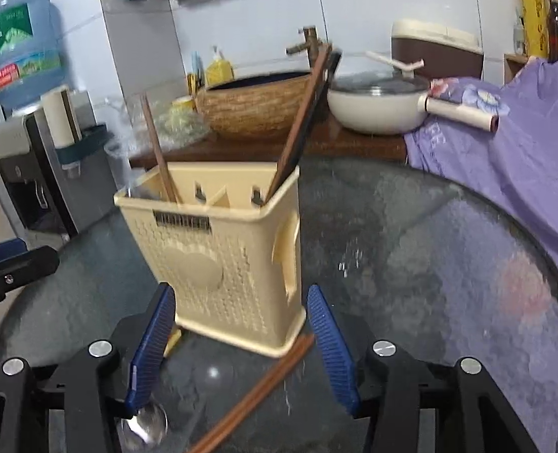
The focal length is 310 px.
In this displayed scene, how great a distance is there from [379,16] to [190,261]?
1074 mm

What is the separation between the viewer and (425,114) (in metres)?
0.651

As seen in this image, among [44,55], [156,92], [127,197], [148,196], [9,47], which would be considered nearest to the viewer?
[127,197]

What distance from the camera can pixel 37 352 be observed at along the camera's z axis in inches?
10.88

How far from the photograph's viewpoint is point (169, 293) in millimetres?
110

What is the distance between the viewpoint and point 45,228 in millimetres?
876

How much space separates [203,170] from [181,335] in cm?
17.3

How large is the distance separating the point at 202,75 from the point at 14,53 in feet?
2.389

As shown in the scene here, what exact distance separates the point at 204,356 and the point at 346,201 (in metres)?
0.326

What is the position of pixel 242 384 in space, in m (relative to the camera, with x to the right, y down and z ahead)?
(-0.029, 0.140, 0.250)

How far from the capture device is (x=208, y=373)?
26.2 centimetres

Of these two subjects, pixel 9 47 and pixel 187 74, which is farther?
pixel 187 74

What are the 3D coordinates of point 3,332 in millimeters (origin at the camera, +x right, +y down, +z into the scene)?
(-388, 165, 298)

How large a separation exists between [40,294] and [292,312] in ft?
1.282

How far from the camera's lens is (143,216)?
0.750 ft

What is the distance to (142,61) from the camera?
2.907ft

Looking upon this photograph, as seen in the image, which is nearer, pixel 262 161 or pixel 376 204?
pixel 376 204

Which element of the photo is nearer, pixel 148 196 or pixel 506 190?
pixel 148 196

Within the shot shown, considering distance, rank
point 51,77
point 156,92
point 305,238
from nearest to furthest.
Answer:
point 305,238 → point 51,77 → point 156,92

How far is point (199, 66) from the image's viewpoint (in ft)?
3.585

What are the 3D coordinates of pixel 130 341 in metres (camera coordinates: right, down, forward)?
(-0.042, 0.034, 0.079)

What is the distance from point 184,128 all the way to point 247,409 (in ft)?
2.664

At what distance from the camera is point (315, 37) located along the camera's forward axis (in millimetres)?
898
